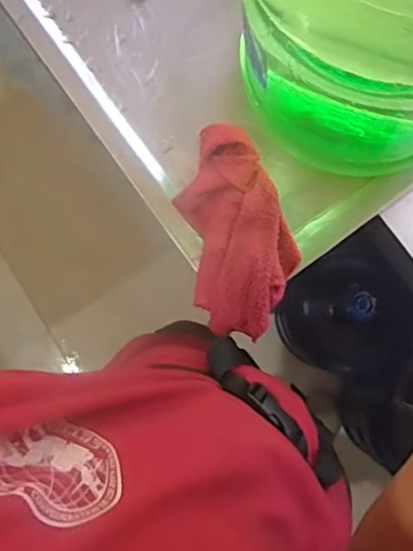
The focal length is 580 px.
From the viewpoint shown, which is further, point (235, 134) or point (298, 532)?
point (235, 134)

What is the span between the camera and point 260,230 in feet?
1.974

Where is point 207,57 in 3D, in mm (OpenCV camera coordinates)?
(1, -257, 668)

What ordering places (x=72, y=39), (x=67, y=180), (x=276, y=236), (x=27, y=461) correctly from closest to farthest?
(x=27, y=461) → (x=276, y=236) → (x=72, y=39) → (x=67, y=180)

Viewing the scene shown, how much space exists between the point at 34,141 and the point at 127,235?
38.0 cm

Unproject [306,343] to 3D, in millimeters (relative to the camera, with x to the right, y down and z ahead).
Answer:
(193, 131, 1123)

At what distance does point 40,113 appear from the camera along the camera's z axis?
5.314 ft

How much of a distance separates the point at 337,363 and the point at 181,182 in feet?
1.956

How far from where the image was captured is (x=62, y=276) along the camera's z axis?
1788 millimetres

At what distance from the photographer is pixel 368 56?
0.411m

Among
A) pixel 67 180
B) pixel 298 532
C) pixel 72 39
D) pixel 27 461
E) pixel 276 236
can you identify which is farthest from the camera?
pixel 67 180

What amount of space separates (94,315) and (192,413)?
4.002 feet

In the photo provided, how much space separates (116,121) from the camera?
25.73 inches

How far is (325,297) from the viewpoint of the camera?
109.4cm

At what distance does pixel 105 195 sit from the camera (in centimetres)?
174.5

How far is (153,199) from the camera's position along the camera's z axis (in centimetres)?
63.9

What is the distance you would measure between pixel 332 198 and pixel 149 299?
1037 mm

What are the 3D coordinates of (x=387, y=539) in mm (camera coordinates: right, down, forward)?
(107, 155, 345)

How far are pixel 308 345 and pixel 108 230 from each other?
865 mm

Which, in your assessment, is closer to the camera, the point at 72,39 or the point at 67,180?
the point at 72,39

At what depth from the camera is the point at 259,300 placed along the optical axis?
0.593m

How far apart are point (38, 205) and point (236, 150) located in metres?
1.231
